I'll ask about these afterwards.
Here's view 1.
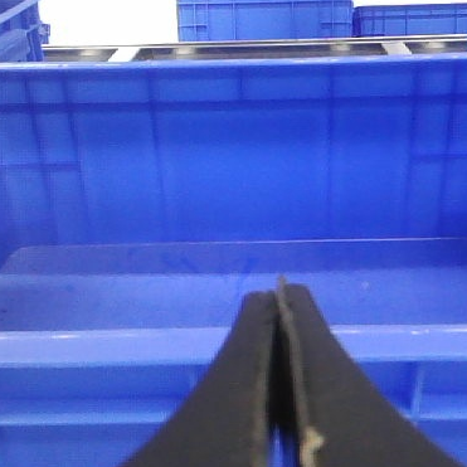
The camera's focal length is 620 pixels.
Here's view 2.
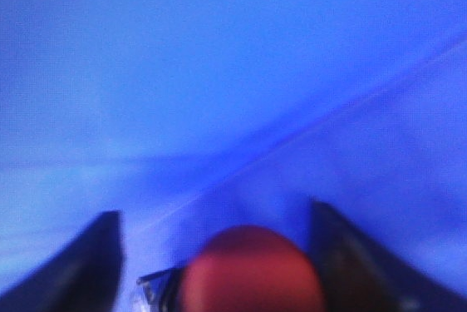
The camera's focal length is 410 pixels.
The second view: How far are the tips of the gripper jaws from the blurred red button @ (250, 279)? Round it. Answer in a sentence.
The gap is 0.02 m.
